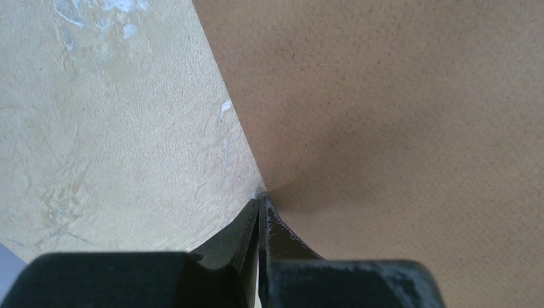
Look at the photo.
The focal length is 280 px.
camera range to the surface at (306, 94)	12 cm.
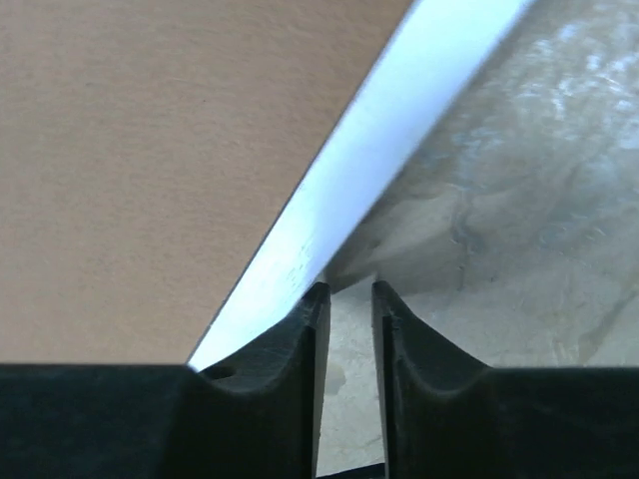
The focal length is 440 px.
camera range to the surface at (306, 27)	11 cm.
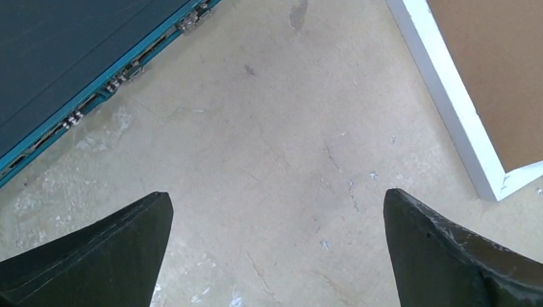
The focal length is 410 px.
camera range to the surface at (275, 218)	34 cm.
